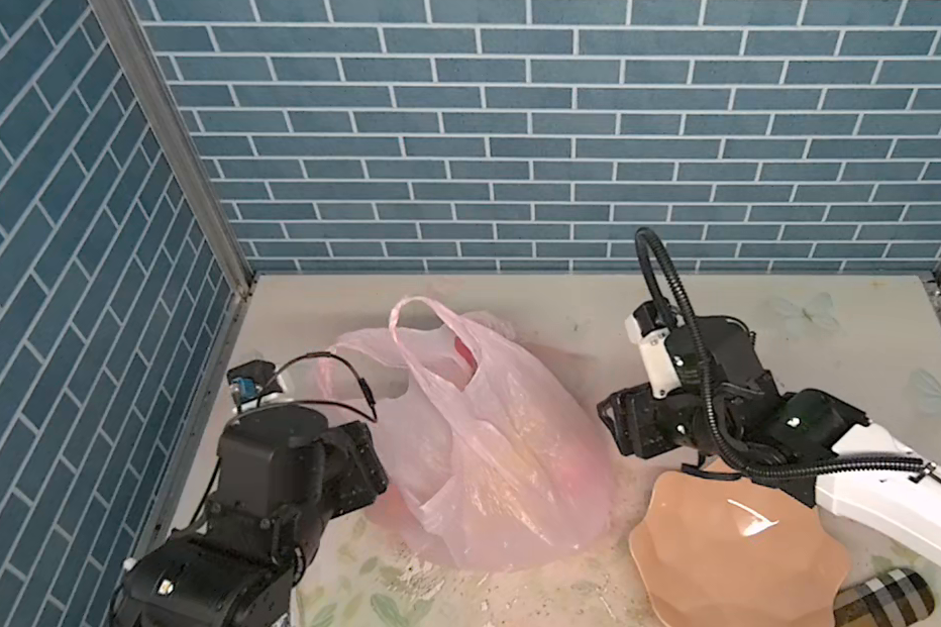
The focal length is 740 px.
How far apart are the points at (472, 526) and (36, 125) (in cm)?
63.7
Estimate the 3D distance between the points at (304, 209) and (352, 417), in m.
0.355
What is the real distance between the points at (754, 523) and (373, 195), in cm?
73.3
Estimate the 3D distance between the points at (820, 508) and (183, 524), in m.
0.797
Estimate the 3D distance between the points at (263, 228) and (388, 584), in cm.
62.6
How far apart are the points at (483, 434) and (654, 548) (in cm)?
25.6
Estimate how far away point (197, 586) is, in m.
0.451
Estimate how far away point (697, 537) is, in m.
0.926
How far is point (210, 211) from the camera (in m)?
1.136
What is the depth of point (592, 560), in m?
0.924
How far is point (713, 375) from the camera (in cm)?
60.8
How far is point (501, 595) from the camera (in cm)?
89.4
